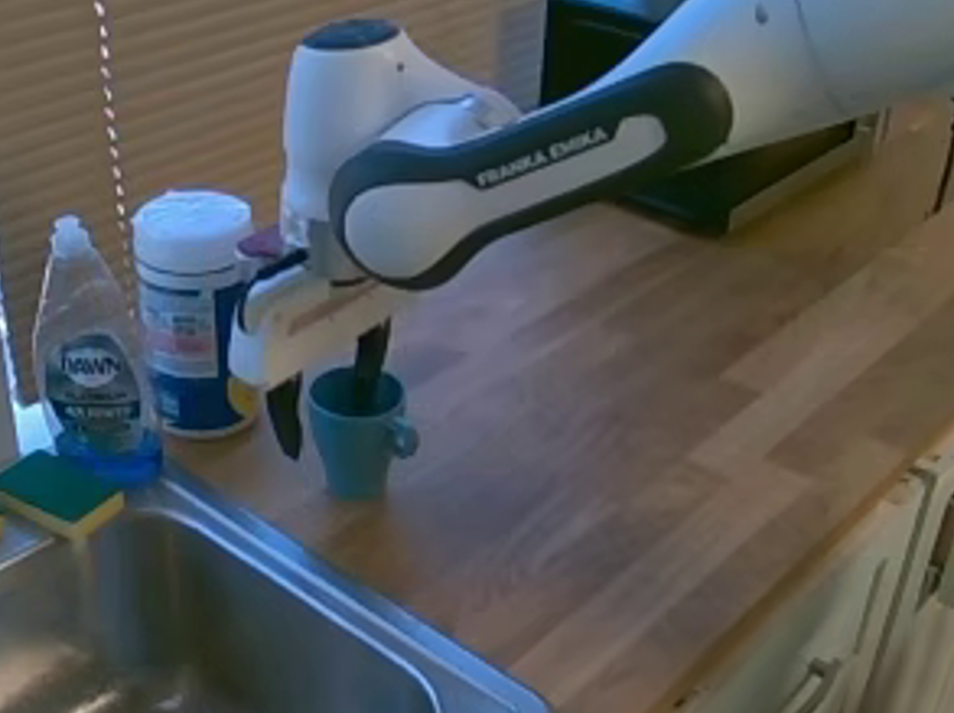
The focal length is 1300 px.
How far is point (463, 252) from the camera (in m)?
0.81
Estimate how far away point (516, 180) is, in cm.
77.9
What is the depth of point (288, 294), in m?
0.95
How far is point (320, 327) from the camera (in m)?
0.99
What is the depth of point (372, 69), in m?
0.88
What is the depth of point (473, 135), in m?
0.85
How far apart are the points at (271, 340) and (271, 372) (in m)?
0.03
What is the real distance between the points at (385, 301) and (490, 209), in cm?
26.4
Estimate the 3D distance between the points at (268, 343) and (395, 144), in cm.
19.7
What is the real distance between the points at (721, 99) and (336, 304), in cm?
35.8
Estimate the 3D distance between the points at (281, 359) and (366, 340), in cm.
12.6
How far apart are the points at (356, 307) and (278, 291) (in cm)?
9.2
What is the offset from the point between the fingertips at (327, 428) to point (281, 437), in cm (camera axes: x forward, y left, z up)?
-3.7, 3.8, -0.6
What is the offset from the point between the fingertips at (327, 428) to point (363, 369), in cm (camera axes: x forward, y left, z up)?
-0.2, -3.0, 4.9
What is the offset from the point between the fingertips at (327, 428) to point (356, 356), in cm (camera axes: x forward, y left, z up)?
-0.2, -2.5, 6.0
